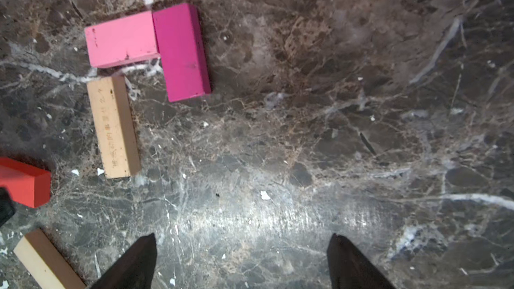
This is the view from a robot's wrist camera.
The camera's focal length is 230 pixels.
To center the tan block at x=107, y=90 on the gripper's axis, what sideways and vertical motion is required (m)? left: 0.105 metres; up: 0.024 metres
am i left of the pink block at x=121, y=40 no
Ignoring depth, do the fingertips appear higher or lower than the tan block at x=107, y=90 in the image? lower
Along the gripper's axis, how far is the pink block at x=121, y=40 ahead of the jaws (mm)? around 114 millimetres
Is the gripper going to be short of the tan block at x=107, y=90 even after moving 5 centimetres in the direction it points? yes
